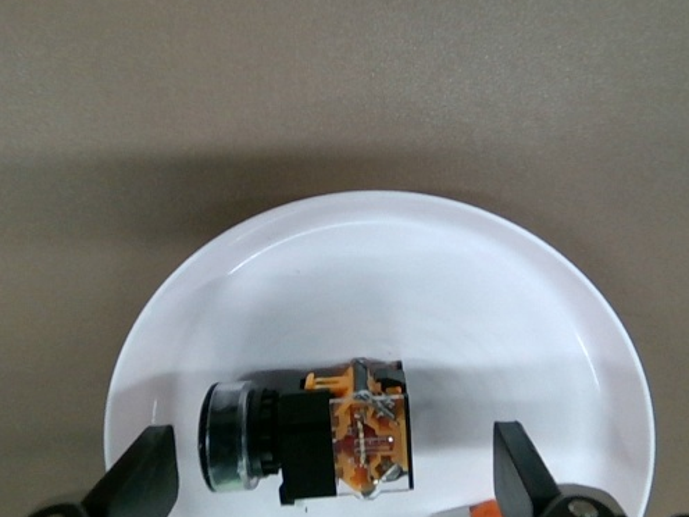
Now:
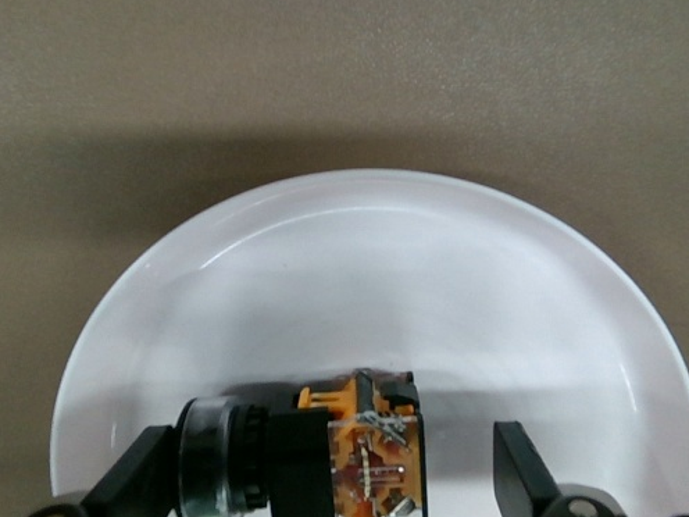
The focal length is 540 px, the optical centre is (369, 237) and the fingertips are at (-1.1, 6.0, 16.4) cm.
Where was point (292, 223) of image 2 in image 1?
[303, 235]
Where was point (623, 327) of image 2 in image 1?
[584, 318]
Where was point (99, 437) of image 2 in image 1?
[143, 413]
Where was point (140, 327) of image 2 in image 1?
[177, 325]
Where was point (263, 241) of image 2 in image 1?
[279, 251]
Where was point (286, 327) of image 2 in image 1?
[297, 322]
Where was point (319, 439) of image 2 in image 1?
[322, 414]
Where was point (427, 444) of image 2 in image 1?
[412, 417]
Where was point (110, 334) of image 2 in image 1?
[154, 330]
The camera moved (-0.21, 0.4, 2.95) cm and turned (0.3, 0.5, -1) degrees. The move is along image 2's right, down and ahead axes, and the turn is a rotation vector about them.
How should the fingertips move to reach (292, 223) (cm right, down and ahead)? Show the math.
Match in image 1: (303, 235)
Lens distortion: small
With the camera's turn undone = (303, 235) rotated by (-0.3, -0.5, 1) degrees = (298, 237)
Shift in y = 237 - 223 = 14 px
Pixels from centre = 237 - 237 = 0 px
Depth = (focal length × move down - pixels from centre × move ahead) / shift = (540 × 0.4 - 0 × 2.95) / 14 = (216 - 0) / 14 = 216 / 14 = 15.4 cm
Right of the camera = (x - centre x) × depth / focal length = (292 - 369) × 15.4 / 540 = -2.2 cm
Down from the camera = (y - centre y) × depth / focal length = (223 - 237) × 15.4 / 540 = -0.4 cm
Offset = (right, down, depth) - fingertips = (-2.2, -0.4, 15.4) - (-1.1, 6.0, 16.4) = (-1.1, -6.4, -1.0) cm
Is that point where the fingertips would close? no
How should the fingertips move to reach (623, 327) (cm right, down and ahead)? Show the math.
Match in image 1: (584, 318)
Lens distortion: small
With the camera's turn undone = (584, 318) rotated by (-0.3, -0.5, 1) degrees = (577, 324)
Shift in x = 577 - 623 = -46 px
Pixels from centre = 577 - 369 = 208 px
Depth = (focal length × move right - pixels from centre × move ahead) / shift = (540 × (-0.21) - 208 × 2.95) / (-46) = (-113.4 - 613.6) / (-46) = -727 / (-46) = 15.8 cm
Right of the camera = (x - centre x) × depth / focal length = (623 - 369) × 15.8 / 540 = 7.4 cm
Down from the camera = (y - centre y) × depth / focal length = (327 - 237) × 15.8 / 540 = 2.6 cm
Offset = (right, down, depth) - fingertips = (7.4, 2.6, 15.8) - (-1.1, 6.0, 16.4) = (8.5, -3.4, -0.6) cm
Is that point where the fingertips would close? no
